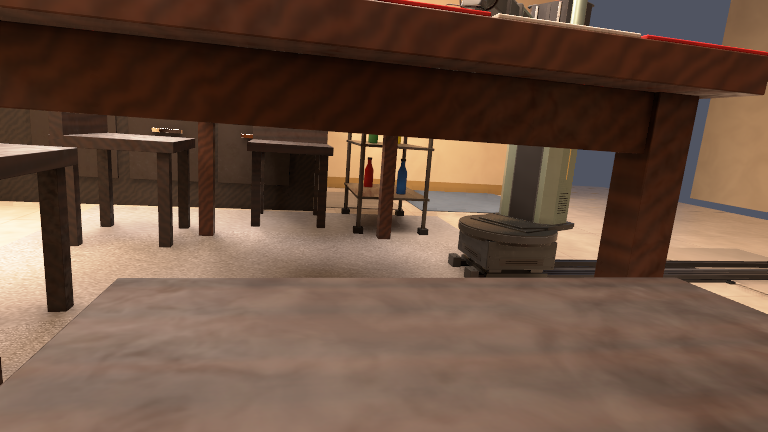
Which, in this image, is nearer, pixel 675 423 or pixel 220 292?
pixel 675 423

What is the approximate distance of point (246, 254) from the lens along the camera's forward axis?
6.618 feet

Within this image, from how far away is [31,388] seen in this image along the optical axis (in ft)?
0.60

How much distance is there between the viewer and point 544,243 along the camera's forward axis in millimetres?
1824

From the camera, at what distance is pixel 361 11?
46.2 cm

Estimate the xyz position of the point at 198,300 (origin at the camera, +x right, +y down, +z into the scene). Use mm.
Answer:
(-120, 55, 284)

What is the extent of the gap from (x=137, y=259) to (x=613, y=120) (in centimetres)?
184.4

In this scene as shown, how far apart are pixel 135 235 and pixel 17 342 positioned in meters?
1.12

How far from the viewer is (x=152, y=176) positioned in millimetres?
2931

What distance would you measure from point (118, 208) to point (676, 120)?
9.808 feet

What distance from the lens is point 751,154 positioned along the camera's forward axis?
540.9cm

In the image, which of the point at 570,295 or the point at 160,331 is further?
the point at 570,295

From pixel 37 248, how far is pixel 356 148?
300.4 centimetres

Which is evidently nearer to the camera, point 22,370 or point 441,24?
point 22,370

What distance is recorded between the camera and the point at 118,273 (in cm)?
166.3

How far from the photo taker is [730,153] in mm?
5665

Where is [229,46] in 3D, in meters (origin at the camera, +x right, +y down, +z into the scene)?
(-0.179, -0.197, 0.511)

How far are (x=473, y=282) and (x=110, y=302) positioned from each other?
0.26m

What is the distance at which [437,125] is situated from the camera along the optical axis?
582 mm

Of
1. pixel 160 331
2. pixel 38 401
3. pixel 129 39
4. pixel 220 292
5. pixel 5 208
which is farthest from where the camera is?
pixel 5 208

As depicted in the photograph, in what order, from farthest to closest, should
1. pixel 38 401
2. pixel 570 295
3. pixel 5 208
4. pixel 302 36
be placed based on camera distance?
pixel 5 208
pixel 302 36
pixel 570 295
pixel 38 401

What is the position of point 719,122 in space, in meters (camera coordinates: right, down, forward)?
(4.441, -1.238, 5.822)

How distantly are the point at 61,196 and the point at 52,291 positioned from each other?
286 mm
